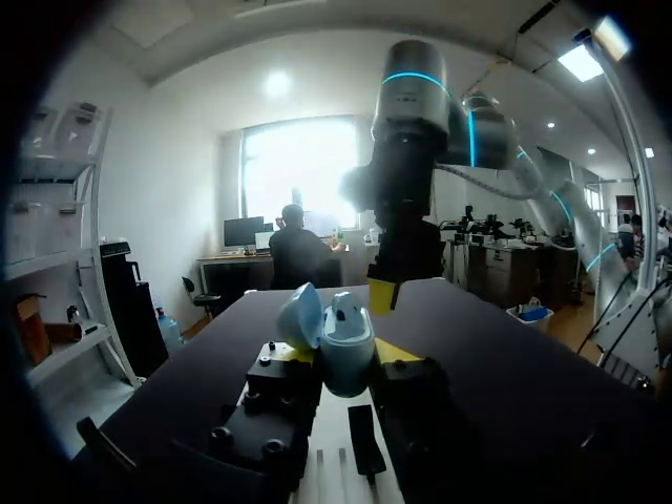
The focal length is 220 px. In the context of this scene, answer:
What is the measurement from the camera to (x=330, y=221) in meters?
2.710

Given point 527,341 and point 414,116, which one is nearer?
point 414,116

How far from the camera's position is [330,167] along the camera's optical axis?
2671 mm

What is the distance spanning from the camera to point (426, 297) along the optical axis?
551 mm

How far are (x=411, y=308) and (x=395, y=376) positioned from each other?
1.456ft

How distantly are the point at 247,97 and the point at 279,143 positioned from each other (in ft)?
2.855

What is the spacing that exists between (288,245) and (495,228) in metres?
1.827

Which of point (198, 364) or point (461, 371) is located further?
point (198, 364)

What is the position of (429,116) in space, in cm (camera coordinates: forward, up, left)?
(18.8, 14.9, -8.9)

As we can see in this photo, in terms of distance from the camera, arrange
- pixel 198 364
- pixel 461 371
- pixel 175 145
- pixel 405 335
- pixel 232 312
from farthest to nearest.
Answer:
pixel 175 145 → pixel 232 312 → pixel 405 335 → pixel 198 364 → pixel 461 371

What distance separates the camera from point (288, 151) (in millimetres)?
2639

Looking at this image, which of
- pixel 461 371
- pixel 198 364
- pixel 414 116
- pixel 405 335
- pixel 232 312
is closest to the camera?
pixel 414 116

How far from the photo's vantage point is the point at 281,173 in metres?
2.694

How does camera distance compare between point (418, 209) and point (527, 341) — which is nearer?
point (418, 209)

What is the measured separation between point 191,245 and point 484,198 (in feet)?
12.072

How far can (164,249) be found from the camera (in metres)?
1.569

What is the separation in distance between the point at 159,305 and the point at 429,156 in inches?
87.78

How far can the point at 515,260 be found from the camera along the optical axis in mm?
1349

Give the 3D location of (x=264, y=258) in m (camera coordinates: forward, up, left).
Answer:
(1.919, -0.018, 0.746)

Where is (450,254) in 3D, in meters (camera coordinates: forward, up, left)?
(2.531, 0.028, -1.303)

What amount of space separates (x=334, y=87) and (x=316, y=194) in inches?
54.12

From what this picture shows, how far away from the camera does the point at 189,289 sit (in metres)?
1.499

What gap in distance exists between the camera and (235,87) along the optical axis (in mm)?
1584
